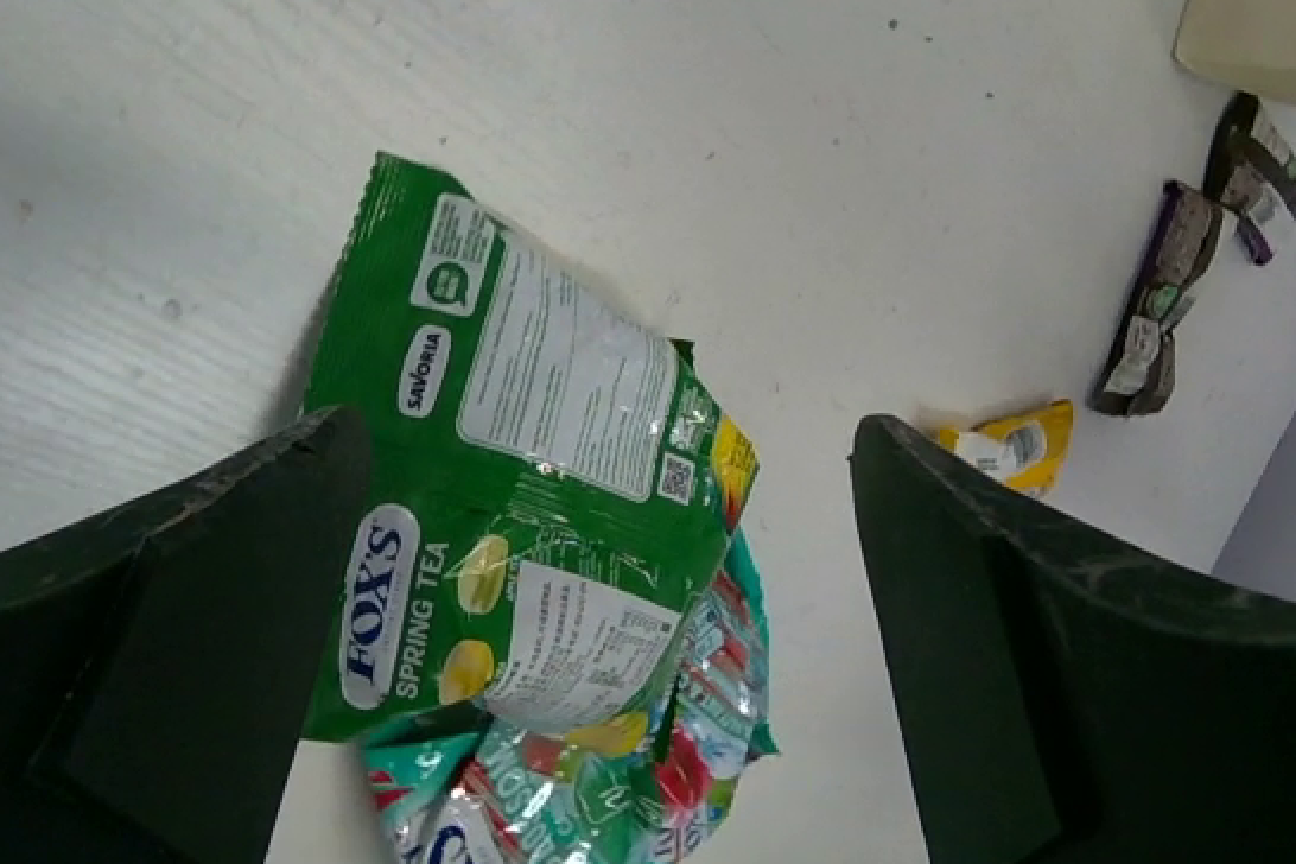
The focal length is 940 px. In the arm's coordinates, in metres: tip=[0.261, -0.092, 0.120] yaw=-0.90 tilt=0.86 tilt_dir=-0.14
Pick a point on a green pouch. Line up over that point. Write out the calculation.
Green pouch: pixel (563, 480)
Where the gripper would land: (354, 291)
Gap right in the image ≈ 0.030 m
Gap up in the image ≈ -0.043 m
Image right, in the arm's axes = (cos(yaw), sin(yaw)) = (cos(-0.90), sin(-0.90)) = (0.622, -0.783)
Image up, in the arm's axes = (-sin(yaw), cos(yaw)) = (0.783, 0.622)
Move = gap right · image right + gap up · image up = 0.030 · (0.622, -0.783) + (-0.043) · (0.783, 0.622) = (-0.015, -0.050) m
Target = tip + move = (0.261, -0.092) + (-0.015, -0.050) = (0.246, -0.142) m
Distance to move = √((-0.015)² + (-0.050)²) = 0.052 m
Already lined up (within 0.02 m)? 0.052 ≥ 0.02, so no
